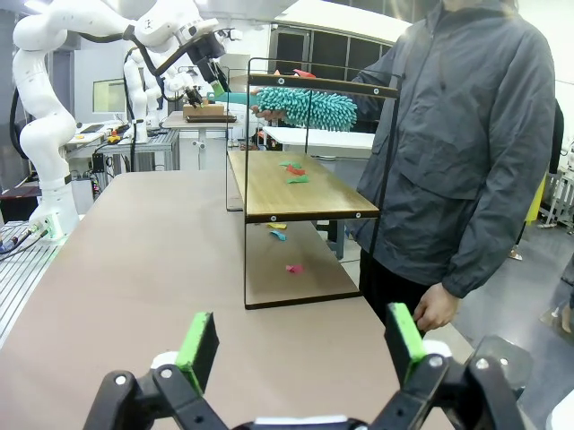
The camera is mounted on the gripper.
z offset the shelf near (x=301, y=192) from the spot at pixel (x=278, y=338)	8.3 cm.
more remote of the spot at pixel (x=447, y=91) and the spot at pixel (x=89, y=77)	The spot at pixel (x=89, y=77).
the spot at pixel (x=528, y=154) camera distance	40.6 cm.
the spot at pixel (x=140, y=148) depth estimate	213.9 cm.
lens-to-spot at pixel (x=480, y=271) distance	46.8 cm.
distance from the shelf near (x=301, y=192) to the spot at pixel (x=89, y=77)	639.8 cm.
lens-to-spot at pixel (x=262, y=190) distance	52.5 cm.
